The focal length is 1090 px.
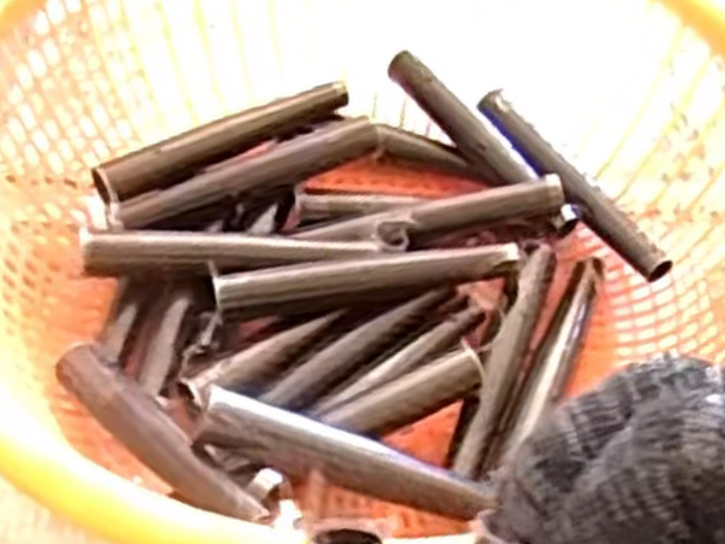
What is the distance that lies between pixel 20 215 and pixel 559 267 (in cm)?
27.4

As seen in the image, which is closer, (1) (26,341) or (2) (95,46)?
(1) (26,341)

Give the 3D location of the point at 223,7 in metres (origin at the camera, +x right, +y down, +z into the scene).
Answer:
(-0.078, -0.149, 0.613)

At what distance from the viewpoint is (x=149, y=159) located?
1.847ft

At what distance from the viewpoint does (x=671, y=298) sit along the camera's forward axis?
0.552 m

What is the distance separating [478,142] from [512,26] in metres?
0.078

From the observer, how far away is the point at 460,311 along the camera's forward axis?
53.7cm

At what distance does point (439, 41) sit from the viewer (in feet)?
2.091

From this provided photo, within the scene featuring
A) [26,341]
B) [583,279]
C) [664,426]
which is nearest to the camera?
[664,426]

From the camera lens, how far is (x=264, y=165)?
563 millimetres

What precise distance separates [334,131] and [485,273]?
11.5 cm

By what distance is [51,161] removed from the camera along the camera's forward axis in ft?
1.843

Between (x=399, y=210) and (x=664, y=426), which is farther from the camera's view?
(x=399, y=210)

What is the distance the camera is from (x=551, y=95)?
2.066ft

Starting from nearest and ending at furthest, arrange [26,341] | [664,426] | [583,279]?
[664,426], [26,341], [583,279]

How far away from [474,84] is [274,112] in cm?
12.5

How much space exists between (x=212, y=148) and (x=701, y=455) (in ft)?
1.411

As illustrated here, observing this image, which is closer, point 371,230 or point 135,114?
point 371,230

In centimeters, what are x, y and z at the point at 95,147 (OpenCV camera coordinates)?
(-14.4, -6.7, 58.8)

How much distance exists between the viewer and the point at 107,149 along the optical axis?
1.948 ft

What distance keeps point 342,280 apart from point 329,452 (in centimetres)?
11.3

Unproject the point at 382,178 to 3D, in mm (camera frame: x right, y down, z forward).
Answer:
(11, -53, 615)

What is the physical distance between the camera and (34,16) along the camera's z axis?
536 mm
